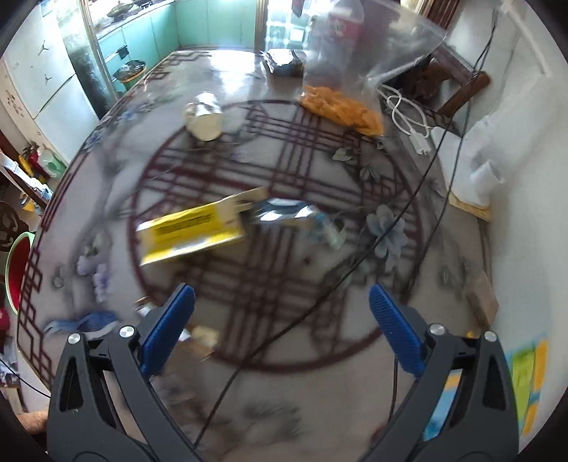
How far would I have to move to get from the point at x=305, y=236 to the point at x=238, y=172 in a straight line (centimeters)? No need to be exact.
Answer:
13 cm
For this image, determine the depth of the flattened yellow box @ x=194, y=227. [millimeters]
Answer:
227 mm
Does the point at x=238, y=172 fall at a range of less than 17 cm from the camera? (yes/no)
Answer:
no
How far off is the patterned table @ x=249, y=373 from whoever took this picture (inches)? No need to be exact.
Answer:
8 in
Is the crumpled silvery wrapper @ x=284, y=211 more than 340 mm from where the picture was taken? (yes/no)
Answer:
no
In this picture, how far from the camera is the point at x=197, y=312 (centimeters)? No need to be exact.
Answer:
22 cm
